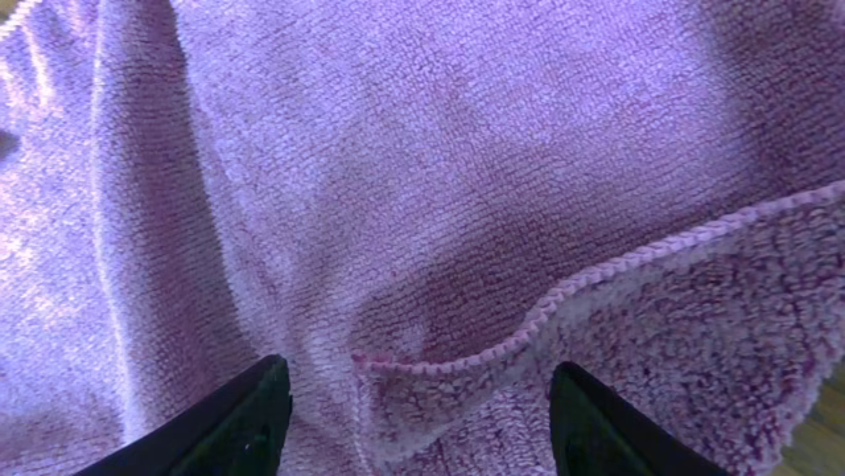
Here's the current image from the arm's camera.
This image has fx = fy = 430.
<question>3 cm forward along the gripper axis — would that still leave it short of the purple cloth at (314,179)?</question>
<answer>Yes</answer>
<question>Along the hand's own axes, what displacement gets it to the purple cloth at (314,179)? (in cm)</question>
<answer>3.1 cm left, 3.4 cm up and 4.9 cm forward</answer>
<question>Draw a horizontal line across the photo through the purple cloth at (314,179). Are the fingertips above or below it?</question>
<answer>Below</answer>
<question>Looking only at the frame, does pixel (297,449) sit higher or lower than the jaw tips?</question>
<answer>Lower</answer>
